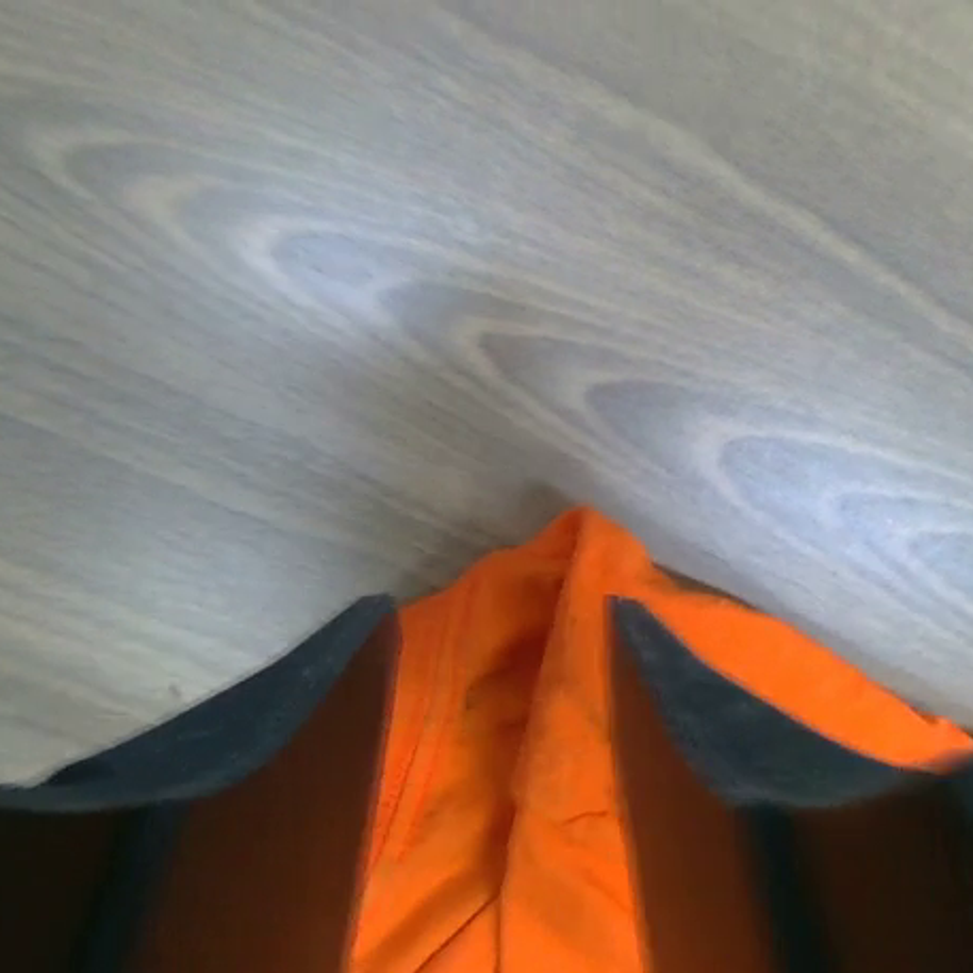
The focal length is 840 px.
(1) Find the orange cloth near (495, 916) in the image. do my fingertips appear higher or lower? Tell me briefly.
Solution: In the image, the fingertips appear higher than the orange cloth near (495, 916).
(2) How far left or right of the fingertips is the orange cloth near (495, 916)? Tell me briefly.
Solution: Something like 0.004 m to the left.
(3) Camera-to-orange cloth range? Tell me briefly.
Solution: Looks like 0.211 m.
